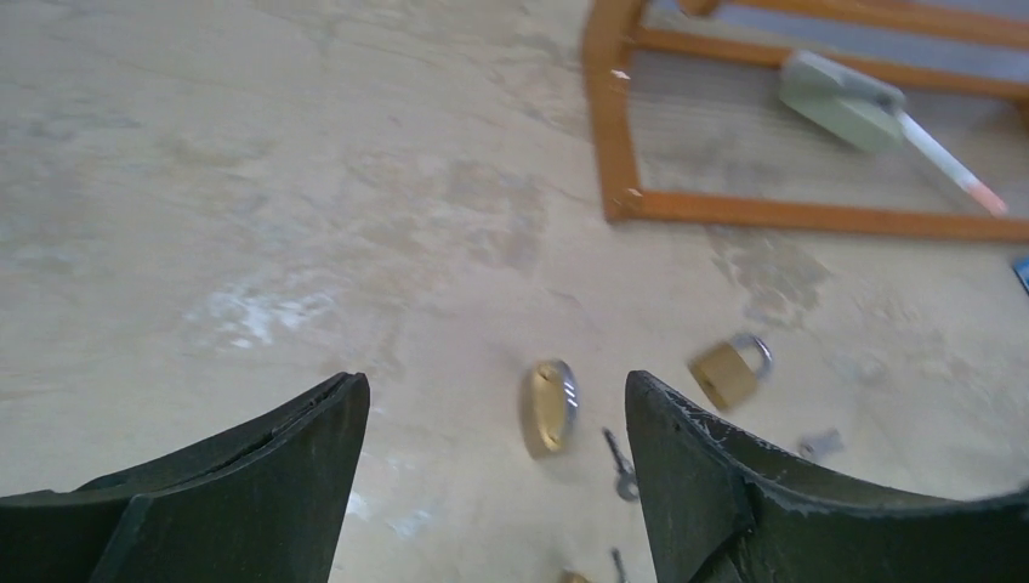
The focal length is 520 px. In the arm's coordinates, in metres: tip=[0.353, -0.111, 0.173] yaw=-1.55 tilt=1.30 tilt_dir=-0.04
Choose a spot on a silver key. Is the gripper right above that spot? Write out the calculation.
Silver key: pixel (623, 486)
Going straight down, the gripper lands at: (451, 470)
Error right in the image ≈ 0.100 m
Error up in the image ≈ -0.006 m
Image right, in the arm's axes = (cos(yaw), sin(yaw)) = (cos(-1.55), sin(-1.55)) = (0.021, -1.000)
Image up, in the arm's axes = (-sin(yaw), cos(yaw)) = (1.000, 0.021)
Move = error right * image right + error up * image up = 0.100 * (0.021, -1.000) + (-0.006) * (1.000, 0.021) = (-0.004, -0.100) m
New position = tip + move = (0.353, -0.111) + (-0.004, -0.100) = (0.349, -0.211) m
Length of the move = sqrt((-0.004)^2 + (-0.100)^2) = 0.100 m
Lined up (within 0.02 m)? 0.100 >= 0.02, so no
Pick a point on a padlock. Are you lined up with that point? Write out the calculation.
Padlock: pixel (727, 377)
Going straight down, the gripper lands at: (451, 470)
Error right in the image ≈ 0.171 m
Error up in the image ≈ 0.059 m
Image right, in the arm's axes = (cos(yaw), sin(yaw)) = (cos(-1.55), sin(-1.55)) = (0.021, -1.000)
Image up, in the arm's axes = (-sin(yaw), cos(yaw)) = (1.000, 0.021)
Move = error right * image right + error up * image up = 0.171 * (0.021, -1.000) + 0.059 * (1.000, 0.021) = (0.063, -0.170) m
New position = tip + move = (0.353, -0.111) + (0.063, -0.170) = (0.416, -0.281) m
Length of the move = sqrt(0.063^2 + (-0.170)^2) = 0.181 m
Lined up (within 0.02 m)? 0.181 >= 0.02, so no
